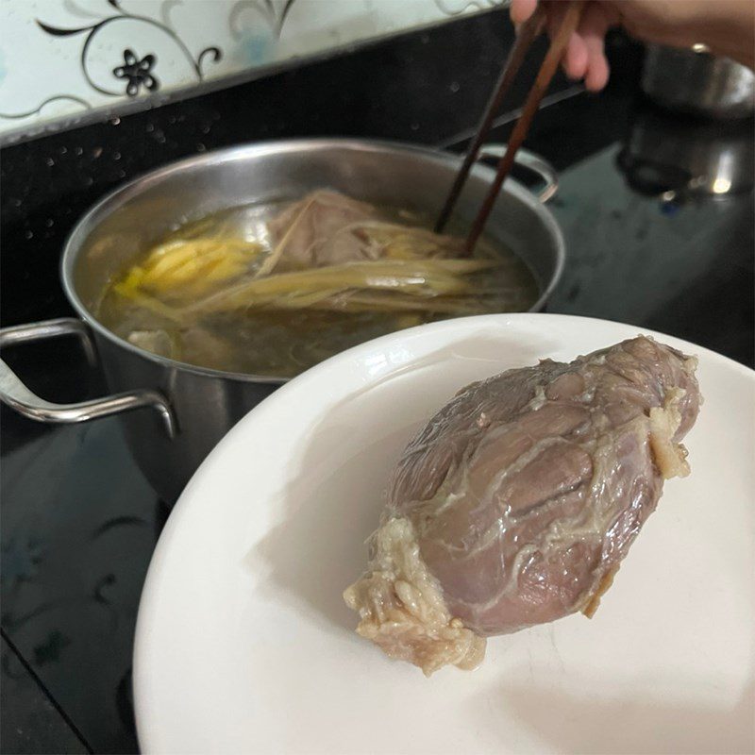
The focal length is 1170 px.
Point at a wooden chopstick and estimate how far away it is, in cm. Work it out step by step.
Pixel: (493, 108)
Edges: (436, 232), (540, 6)
Size in pixels = sqrt((540 - 436)^2 + (232 - 6)^2) = 249 px
Real size: about 12.5 cm
Distance = focal length * real size / size in pixels = 1170 * 12.5 / 249 = 58.7 cm
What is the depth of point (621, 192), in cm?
77.9
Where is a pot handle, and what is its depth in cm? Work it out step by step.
Pixel: (528, 164)
Edges: (483, 144), (558, 185)
Size in pixels = sqrt((558 - 483)^2 + (185 - 144)^2) = 85 px
Real size: about 4.5 cm
Distance = focal length * real size / size in pixels = 1170 * 4.5 / 85 = 61.9 cm
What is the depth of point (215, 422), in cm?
48.8
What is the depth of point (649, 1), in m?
0.622
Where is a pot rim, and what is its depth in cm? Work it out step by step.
Pixel: (238, 156)
Edges: (60, 258), (525, 190)
Size in pixels = sqrt((525 - 60)^2 + (258 - 190)^2) = 470 px
Real size: about 23.3 cm
Distance = focal length * real size / size in pixels = 1170 * 23.3 / 470 = 58.0 cm
